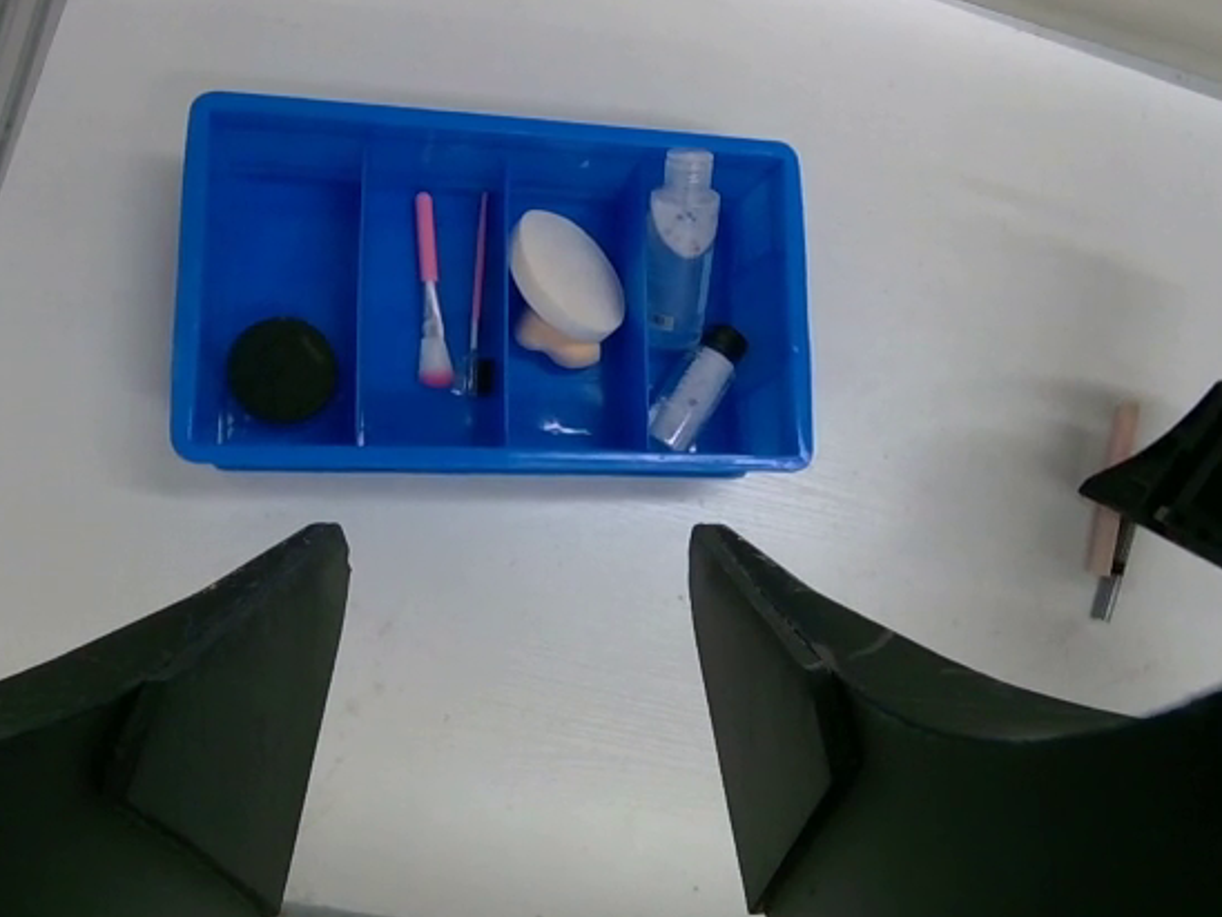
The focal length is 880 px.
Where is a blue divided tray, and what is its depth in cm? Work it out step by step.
Location: (299, 188)
Endpoints: (178, 278), (807, 304)
Apparent size = sqrt((807 - 178)**2 + (304 - 278)**2) = 630 px
Actual size ~ 35.0 cm
Distance = focal length * actual size / apparent size = 880 * 35.0 / 630 = 48.9 cm
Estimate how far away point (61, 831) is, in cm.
6.5
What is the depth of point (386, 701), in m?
0.52
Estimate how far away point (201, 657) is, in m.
0.09
